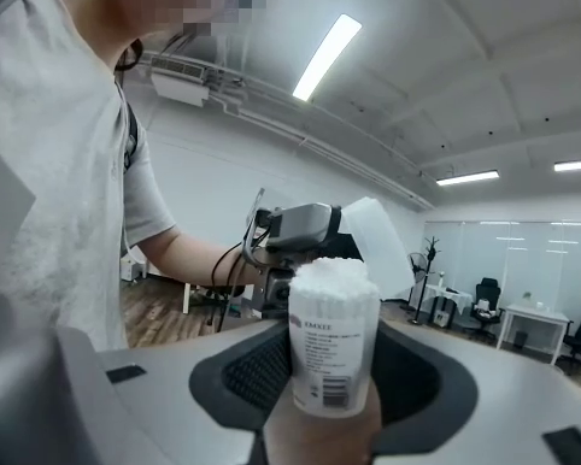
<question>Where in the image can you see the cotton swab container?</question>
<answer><333, 345></answer>
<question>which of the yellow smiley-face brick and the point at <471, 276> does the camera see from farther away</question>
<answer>No yellow smiley-face brick in this image.</answer>
